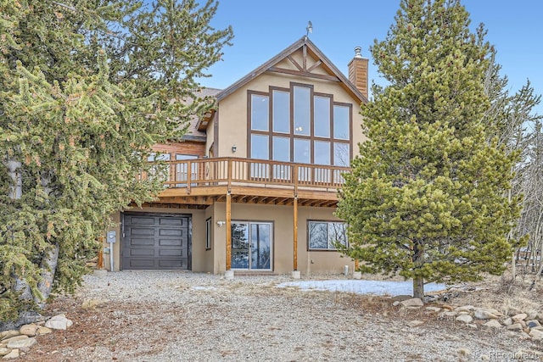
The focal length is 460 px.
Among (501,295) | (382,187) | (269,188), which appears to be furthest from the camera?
(269,188)

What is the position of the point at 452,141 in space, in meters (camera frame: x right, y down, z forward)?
(2.68, -0.59, 6.75)

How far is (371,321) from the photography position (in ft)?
19.8

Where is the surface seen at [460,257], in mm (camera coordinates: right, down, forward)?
(2794, 1130, 6766)

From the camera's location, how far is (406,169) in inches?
283

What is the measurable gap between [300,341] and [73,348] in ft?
7.89

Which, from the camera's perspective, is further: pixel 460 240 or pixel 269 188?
pixel 269 188

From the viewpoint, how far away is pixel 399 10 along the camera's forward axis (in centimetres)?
761

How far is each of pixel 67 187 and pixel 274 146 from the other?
9724 millimetres

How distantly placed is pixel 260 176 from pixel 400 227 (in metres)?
6.90

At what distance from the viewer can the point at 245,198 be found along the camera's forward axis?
13.6m

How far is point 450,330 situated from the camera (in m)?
5.77

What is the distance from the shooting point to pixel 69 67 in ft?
17.5

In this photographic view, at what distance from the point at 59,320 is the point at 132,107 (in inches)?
110

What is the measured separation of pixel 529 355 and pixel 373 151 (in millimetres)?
3601

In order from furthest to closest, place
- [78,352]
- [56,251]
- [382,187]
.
[382,187] > [56,251] > [78,352]

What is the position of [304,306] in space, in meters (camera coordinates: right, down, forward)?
(0.50, 1.94, 7.06)

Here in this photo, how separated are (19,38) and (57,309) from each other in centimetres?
380

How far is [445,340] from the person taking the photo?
5.24 metres

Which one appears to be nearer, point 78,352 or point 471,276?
point 78,352

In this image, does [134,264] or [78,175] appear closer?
[78,175]

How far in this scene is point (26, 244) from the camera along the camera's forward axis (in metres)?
4.78

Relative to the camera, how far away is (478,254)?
21.4 ft
